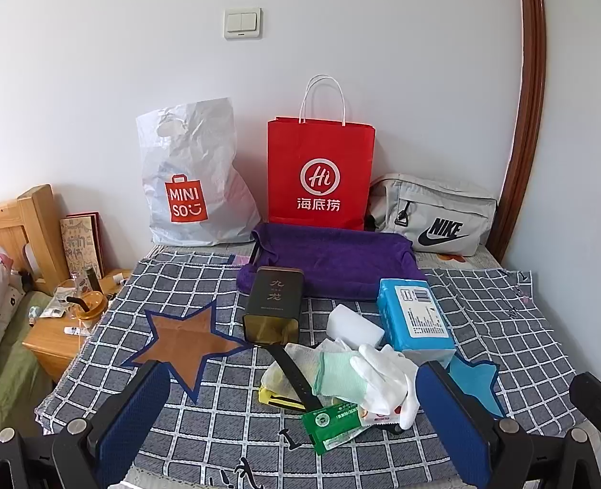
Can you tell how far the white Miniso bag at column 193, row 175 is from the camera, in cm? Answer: It's roughly 53.4cm from the lens.
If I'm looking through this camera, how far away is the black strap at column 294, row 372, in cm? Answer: 34.7cm or so.
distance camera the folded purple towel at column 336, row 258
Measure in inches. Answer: Estimated at 25.0in.
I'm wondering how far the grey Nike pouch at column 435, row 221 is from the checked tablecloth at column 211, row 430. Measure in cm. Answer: My estimate is 63.3cm.
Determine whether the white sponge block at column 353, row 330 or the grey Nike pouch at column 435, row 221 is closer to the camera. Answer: Looks like the white sponge block.
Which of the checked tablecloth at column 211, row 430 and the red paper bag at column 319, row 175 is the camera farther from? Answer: It would be the red paper bag.
